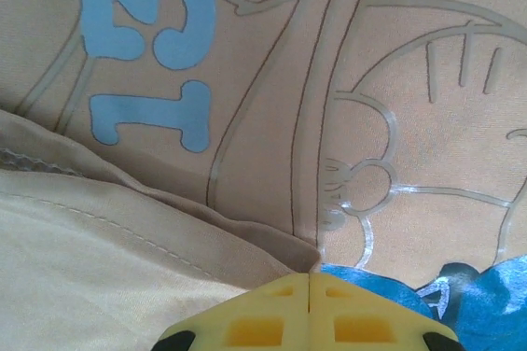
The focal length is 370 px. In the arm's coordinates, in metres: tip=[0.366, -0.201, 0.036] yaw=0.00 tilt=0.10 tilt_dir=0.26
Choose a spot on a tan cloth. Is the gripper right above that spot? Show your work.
Tan cloth: at (442, 49)
Where the gripper would land: (302, 254)
Gap right in the image ≈ 0.034 m
Gap up in the image ≈ 0.058 m
Image right, in the arm's axes = (cos(yaw), sin(yaw)) = (cos(0.00), sin(0.00)) = (1.000, 0.000)
Image up, in the arm's axes = (-sin(yaw), cos(yaw)) = (0.000, 1.000)
Move = gap right · image right + gap up · image up = 0.034 · (1.000, 0.000) + 0.058 · (0.000, 1.000) = (0.034, 0.058) m
Goal = tip + move = (0.366, -0.201) + (0.034, 0.058) = (0.400, -0.143) m
Distance to move = √(0.034² + 0.058²) = 0.067 m
Lined up (within 0.02 m)? 0.067 ≥ 0.02, so no
